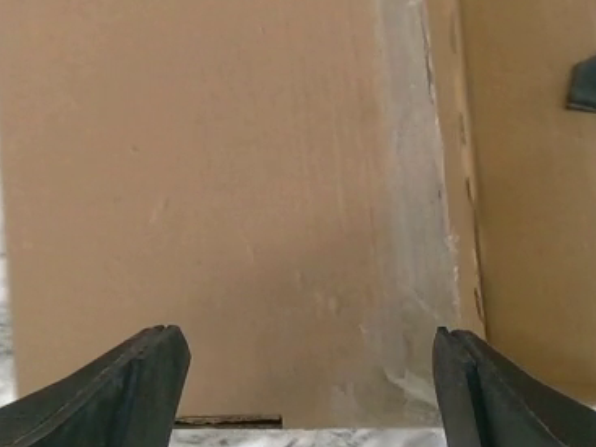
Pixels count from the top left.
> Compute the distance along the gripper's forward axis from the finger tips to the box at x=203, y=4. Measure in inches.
5.7
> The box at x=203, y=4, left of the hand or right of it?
left
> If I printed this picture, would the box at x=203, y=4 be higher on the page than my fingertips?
yes
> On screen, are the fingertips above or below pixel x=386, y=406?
above
